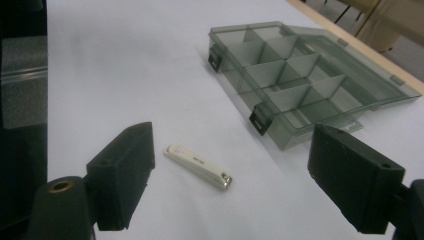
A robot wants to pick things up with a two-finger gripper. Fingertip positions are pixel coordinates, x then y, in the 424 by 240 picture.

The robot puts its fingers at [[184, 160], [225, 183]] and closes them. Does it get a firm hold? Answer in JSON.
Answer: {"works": false, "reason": "too_narrow"}

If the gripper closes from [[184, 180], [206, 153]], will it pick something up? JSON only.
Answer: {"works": true}

